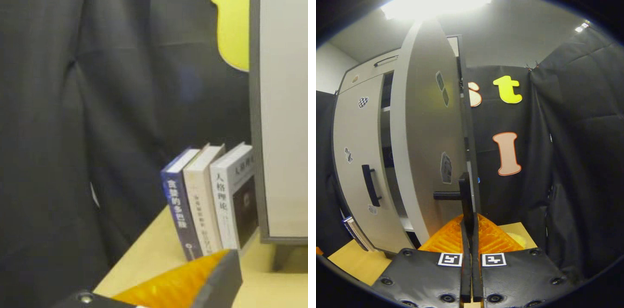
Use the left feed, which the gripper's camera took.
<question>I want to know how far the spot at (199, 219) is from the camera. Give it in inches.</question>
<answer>Approximately 25.3 inches.</answer>
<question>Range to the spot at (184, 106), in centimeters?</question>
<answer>107.3 centimeters, roughly.</answer>
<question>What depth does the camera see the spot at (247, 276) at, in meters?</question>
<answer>Roughly 0.617 meters.</answer>
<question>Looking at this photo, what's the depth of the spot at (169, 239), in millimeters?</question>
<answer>Roughly 843 millimeters.</answer>
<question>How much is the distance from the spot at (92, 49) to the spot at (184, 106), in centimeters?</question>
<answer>Around 44.2 centimeters, point to point.</answer>
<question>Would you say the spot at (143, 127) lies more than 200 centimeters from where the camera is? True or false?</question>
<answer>False.</answer>
